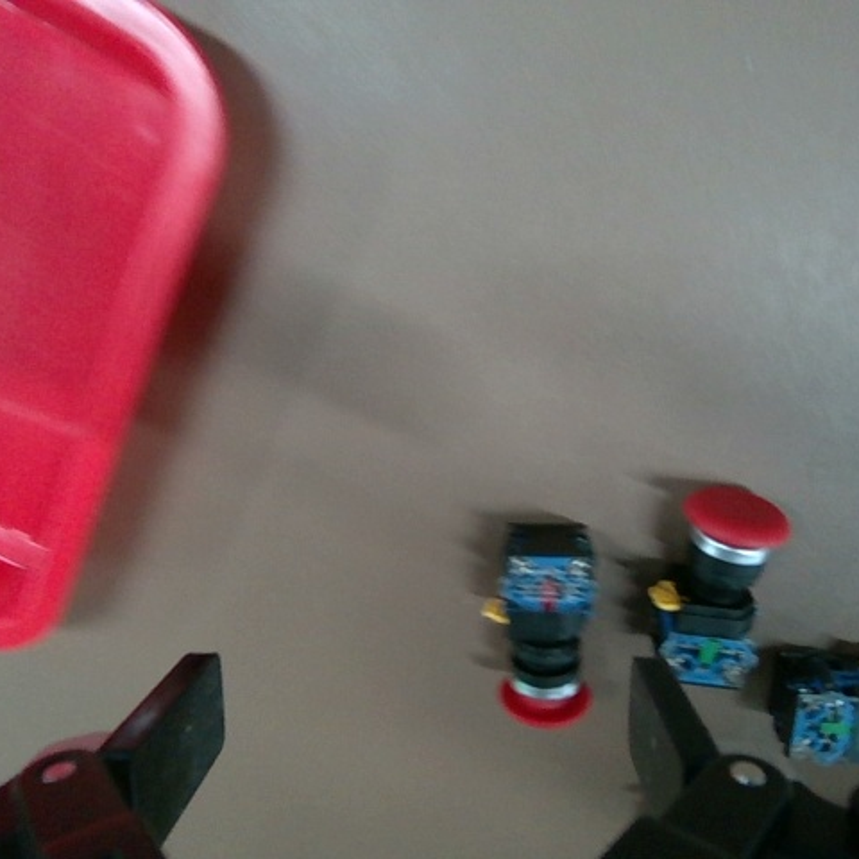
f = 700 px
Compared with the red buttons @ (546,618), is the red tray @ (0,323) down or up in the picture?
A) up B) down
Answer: A)
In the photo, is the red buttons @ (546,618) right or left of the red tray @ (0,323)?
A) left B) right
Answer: B)
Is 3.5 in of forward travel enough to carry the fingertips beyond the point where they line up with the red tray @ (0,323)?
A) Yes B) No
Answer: B)
